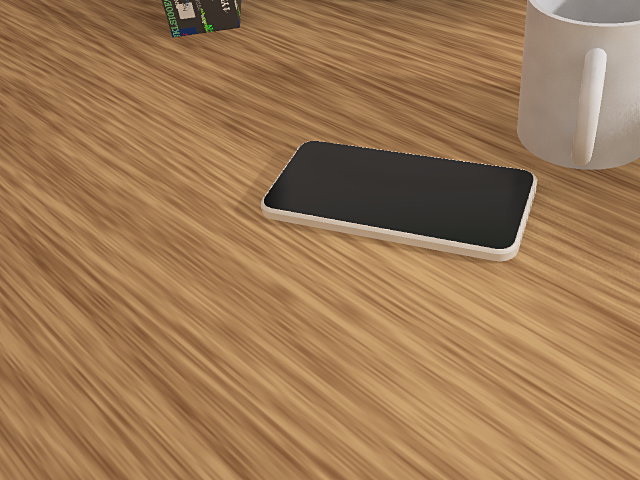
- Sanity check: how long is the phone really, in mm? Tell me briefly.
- Somewhere around 142 mm.
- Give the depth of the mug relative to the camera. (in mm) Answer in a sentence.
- The camera is 365 mm from the mug.
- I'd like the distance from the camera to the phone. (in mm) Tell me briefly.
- Estimated at 382 mm.
